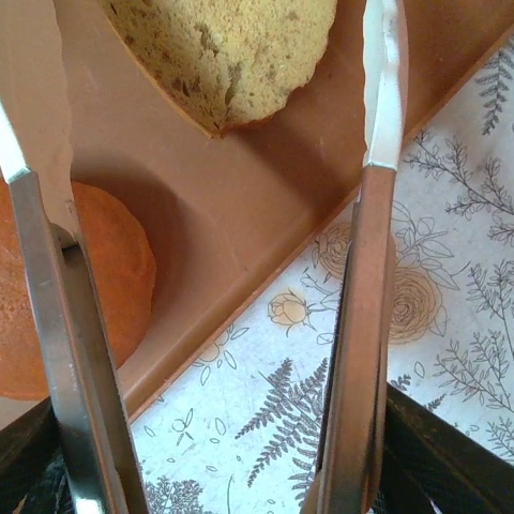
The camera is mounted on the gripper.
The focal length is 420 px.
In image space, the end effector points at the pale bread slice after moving up.
